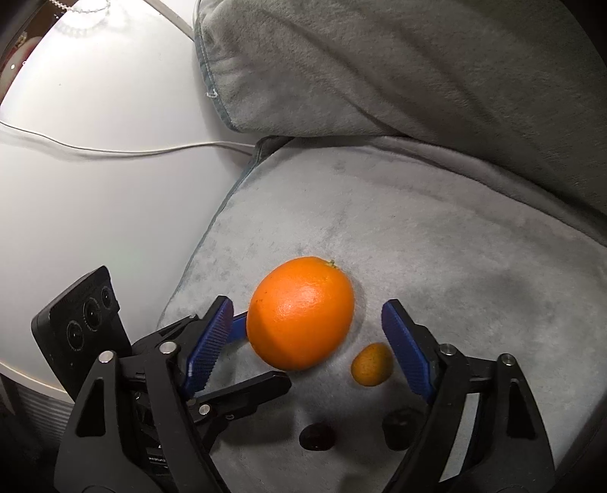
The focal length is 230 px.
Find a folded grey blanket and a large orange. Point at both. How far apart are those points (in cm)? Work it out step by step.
Folded grey blanket: pixel (417, 76), depth: about 9.7 cm
Large orange: pixel (301, 312), depth: about 11.6 cm
Gap across the image: about 14.6 cm
Depth gap = 11.6 - 9.7 = 1.9 cm
Straight-line distance = sqrt(gap across the image^2 + depth gap^2) = sqrt(14.6^2 + 1.9^2) = 14.7 cm
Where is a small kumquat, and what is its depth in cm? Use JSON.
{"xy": [372, 363], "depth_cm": 11.3}
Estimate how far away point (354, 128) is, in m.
0.192
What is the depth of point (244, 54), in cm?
16.8
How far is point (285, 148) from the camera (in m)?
0.265
